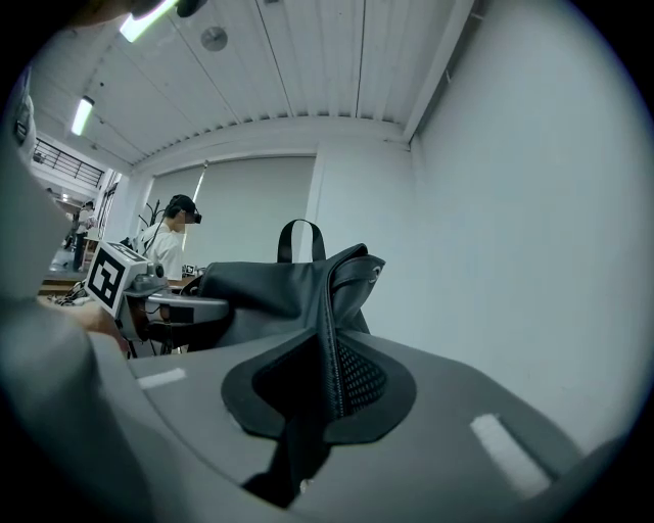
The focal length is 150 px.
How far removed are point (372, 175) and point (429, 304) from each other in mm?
1373

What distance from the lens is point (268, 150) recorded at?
1.726 m

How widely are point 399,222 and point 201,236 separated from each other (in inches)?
96.80

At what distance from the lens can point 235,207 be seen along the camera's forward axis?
5.769ft

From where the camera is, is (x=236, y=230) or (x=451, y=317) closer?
(x=451, y=317)

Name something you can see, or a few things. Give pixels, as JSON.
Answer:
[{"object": "person", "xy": [174, 240]}]

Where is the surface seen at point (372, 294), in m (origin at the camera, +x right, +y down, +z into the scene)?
(0.420, 0.340, 1.369)

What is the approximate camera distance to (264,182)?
1753 mm

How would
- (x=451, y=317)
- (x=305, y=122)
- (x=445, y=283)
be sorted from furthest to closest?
(x=305, y=122)
(x=445, y=283)
(x=451, y=317)

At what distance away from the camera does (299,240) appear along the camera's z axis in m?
1.616

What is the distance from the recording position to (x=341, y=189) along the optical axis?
4.932 feet

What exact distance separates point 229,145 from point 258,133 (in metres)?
0.534

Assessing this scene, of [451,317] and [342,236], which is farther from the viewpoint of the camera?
[342,236]

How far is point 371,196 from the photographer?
1468 millimetres

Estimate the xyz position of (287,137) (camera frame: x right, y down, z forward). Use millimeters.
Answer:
(-487, -1497, 1600)

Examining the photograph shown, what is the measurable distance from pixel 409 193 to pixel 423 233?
0.466 meters

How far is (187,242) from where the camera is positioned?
1.801m

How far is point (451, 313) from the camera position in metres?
0.833
